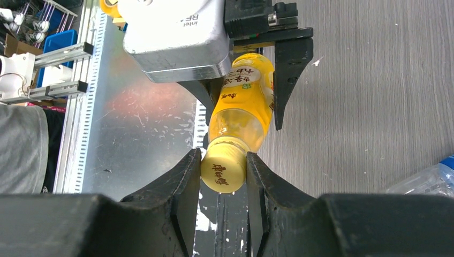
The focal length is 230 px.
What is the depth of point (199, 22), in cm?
8.6
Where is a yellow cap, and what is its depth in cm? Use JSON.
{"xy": [222, 167], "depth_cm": 13.9}
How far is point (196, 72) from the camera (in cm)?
10.1
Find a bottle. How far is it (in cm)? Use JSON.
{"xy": [241, 115], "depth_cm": 17.5}
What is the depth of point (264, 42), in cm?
13.5
